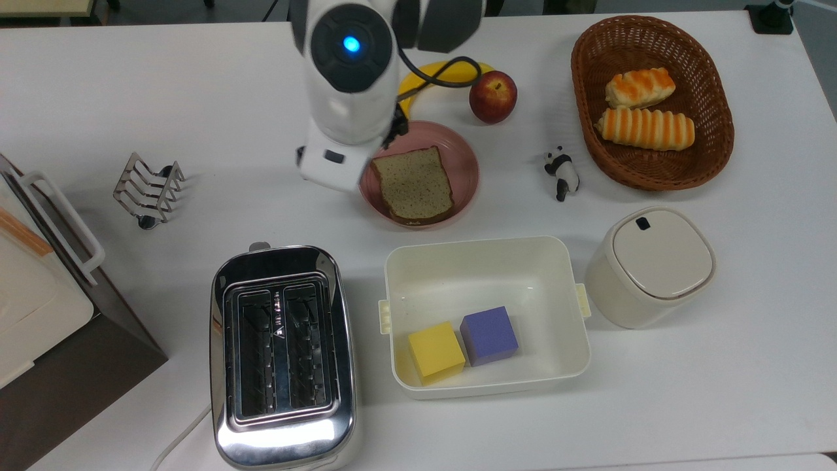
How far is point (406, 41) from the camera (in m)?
0.558
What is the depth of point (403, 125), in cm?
74.1
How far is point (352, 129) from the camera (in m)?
0.564
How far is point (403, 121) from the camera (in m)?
0.724
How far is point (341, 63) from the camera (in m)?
0.473
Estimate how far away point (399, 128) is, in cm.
74.6
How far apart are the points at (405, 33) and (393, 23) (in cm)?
1.5
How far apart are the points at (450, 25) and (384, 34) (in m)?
0.090
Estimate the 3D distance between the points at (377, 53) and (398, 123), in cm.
24.9
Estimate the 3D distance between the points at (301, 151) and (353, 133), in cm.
15.4
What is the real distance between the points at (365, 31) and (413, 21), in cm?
7.8
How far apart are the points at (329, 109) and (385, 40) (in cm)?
7.9
